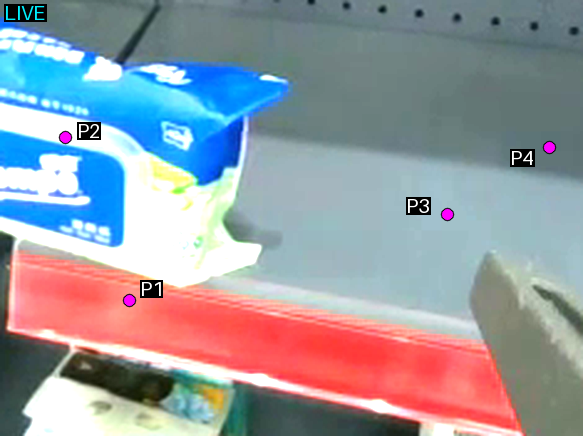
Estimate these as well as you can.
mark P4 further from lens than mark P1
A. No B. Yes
B
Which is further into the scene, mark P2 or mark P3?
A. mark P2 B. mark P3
B
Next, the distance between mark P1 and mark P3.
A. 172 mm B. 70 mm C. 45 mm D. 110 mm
A
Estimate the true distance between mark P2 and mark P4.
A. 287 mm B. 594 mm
A
